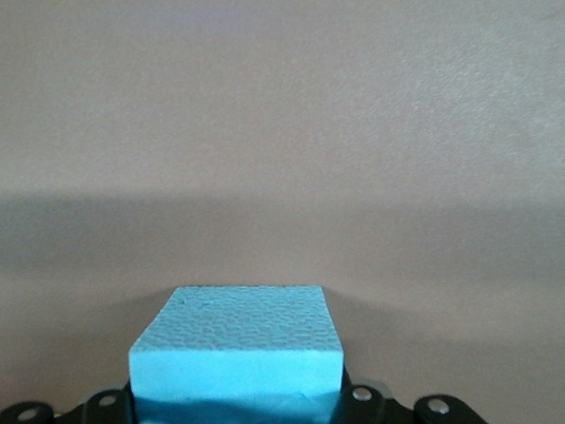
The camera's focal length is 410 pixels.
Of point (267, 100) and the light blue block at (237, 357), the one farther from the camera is point (267, 100).
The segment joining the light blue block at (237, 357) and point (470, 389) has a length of 118 millimeters.
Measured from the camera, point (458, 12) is 155 millimeters away.
